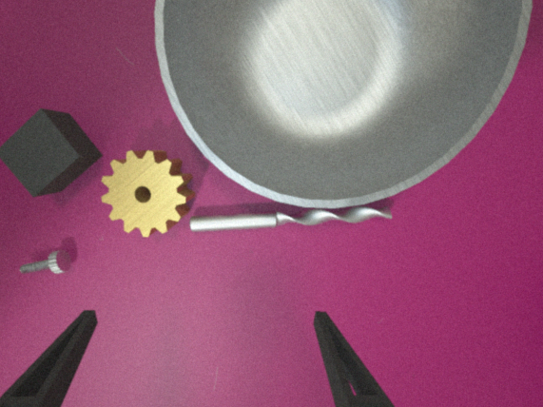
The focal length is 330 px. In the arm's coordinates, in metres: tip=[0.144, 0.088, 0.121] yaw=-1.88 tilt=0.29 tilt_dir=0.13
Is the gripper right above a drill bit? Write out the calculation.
Drill bit: pixel (282, 218)
Where the gripper would land: (235, 241)
Gap right in the picture ≈ 0.024 m
Gap up in the picture ≈ 0.015 m
Picture right, in the arm's axes = (cos(yaw), sin(yaw)) = (cos(-1.88), sin(-1.88)) = (-0.304, -0.953)
Picture up, in the arm's axes = (-sin(yaw), cos(yaw)) = (0.953, -0.304)
Move = gap right × picture right + gap up × picture up = 0.024 × (-0.304, -0.953) + 0.015 × (0.953, -0.304) = (0.007, -0.027) m
Target = tip + move = (0.144, 0.088) + (0.007, -0.027) = (0.151, 0.061) m
Length of the move = √(0.007² + (-0.027)²) = 0.028 m
Lined up (within 0.02 m)? 0.028 ≥ 0.02, so no
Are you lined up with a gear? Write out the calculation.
Gear: pixel (137, 196)
Where the gripper would land: (235, 241)
Gap right in the picture ≈ -0.044 m
Gap up in the picture ≈ 0.024 m
Picture right, in the arm's axes = (cos(yaw), sin(yaw)) = (cos(-1.88), sin(-1.88)) = (-0.304, -0.953)
Picture up, in the arm's axes = (-sin(yaw), cos(yaw)) = (0.953, -0.304)
Move = gap right × picture right + gap up × picture up = -0.044 × (-0.304, -0.953) + 0.024 × (0.953, -0.304) = (0.036, 0.035) m
Target = tip + move = (0.144, 0.088) + (0.036, 0.035) = (0.180, 0.123) m
Length of the move = √(0.036² + 0.035²) = 0.050 m
Lined up (within 0.02 m)? 0.050 ≥ 0.02, so no
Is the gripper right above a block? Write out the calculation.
Block: pixel (48, 152)
Where the gripper would land: (235, 241)
Gap right in the picture ≈ -0.083 m
Gap up in the picture ≈ 0.043 m
Picture right, in the arm's axes = (cos(yaw), sin(yaw)) = (cos(-1.88), sin(-1.88)) = (-0.304, -0.953)
Picture up, in the arm's axes = (-sin(yaw), cos(yaw)) = (0.953, -0.304)
Move = gap right × picture right + gap up × picture up = -0.083 × (-0.304, -0.953) + 0.043 × (0.953, -0.304) = (0.066, 0.066) m
Target = tip + move = (0.144, 0.088) + (0.066, 0.066) = (0.210, 0.154) m
Length of the move = √(0.066² + 0.066²) = 0.093 m
Lined up (within 0.02 m)? 0.093 ≥ 0.02, so no
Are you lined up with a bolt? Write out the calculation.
Bolt: pixel (54, 262)
Where the gripper would land: (235, 241)
Gap right in the picture ≈ -0.091 m
Gap up in the picture ≈ -0.013 m
Picture right, in the arm's axes = (cos(yaw), sin(yaw)) = (cos(-1.88), sin(-1.88)) = (-0.304, -0.953)
Picture up, in the arm's axes = (-sin(yaw), cos(yaw)) = (0.953, -0.304)
Move = gap right × picture right + gap up × picture up = -0.091 × (-0.304, -0.953) + (-0.013) × (0.953, -0.304) = (0.015, 0.091) m
Target = tip + move = (0.144, 0.088) + (0.015, 0.091) = (0.159, 0.179) m
Length of the move = √(0.015² + 0.091²) = 0.092 m
Lined up (within 0.02 m)? 0.092 ≥ 0.02, so no
